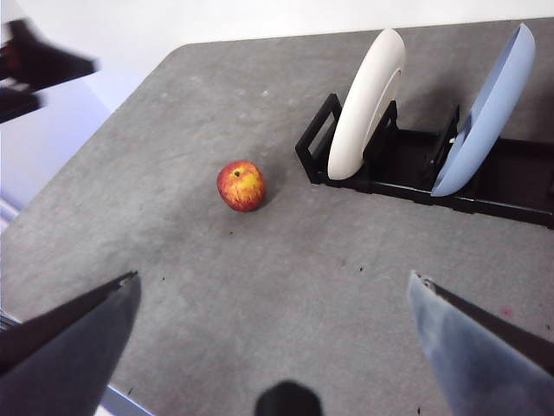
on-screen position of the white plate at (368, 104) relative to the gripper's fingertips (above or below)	above
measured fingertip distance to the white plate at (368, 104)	332 mm
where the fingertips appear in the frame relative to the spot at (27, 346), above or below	above
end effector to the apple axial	425 mm
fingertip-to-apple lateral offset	61 mm left
